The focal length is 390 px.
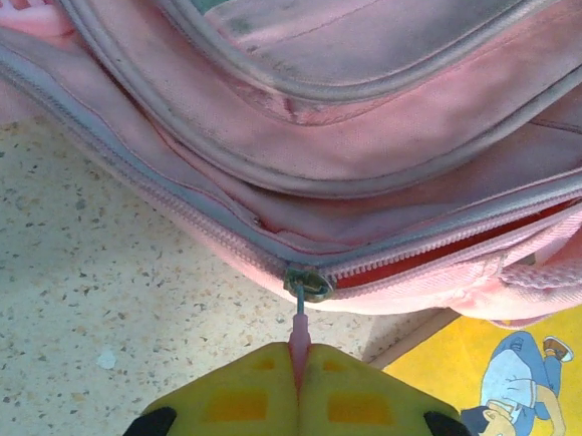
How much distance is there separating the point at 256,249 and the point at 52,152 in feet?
0.409

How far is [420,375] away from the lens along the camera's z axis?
0.203m

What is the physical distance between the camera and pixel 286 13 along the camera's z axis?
136mm

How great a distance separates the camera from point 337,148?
14.2 centimetres

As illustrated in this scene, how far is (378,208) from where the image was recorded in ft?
0.476

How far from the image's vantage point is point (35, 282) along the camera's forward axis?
16.9 centimetres

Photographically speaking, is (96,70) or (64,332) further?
(64,332)

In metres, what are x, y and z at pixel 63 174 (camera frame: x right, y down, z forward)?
(-0.104, -0.020, 0.178)

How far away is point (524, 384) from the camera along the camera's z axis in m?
0.220

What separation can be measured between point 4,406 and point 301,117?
169 mm

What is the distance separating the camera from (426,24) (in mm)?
144

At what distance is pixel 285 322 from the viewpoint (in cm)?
19.9

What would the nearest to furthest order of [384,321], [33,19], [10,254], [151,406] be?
[151,406]
[33,19]
[10,254]
[384,321]

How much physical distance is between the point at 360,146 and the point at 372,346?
0.119m

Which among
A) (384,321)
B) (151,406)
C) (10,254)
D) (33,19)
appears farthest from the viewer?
(384,321)

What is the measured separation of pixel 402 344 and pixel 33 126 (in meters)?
0.212

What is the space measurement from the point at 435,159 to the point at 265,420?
0.382 feet

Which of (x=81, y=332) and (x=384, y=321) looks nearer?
(x=81, y=332)

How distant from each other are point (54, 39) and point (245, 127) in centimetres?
6.8

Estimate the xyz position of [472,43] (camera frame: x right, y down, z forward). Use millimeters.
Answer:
(66, -64, 143)

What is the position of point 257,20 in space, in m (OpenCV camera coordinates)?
(-0.011, -0.066, 0.132)

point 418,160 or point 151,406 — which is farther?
point 418,160

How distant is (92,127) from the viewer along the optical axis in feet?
0.396
